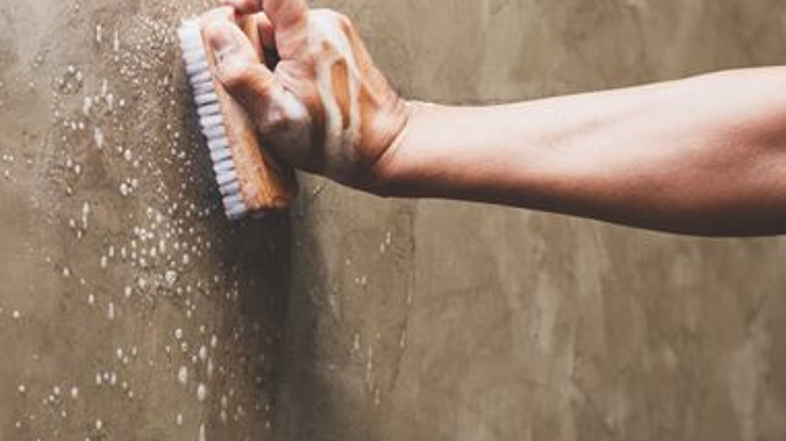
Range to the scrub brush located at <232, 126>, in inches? 48 in
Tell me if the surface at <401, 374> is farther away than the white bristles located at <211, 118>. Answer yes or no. yes
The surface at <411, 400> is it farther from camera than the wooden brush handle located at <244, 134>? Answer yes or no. yes
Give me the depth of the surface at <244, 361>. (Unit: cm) 128 cm
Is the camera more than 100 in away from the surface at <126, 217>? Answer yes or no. no
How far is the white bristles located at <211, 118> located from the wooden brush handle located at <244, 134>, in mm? 25 mm
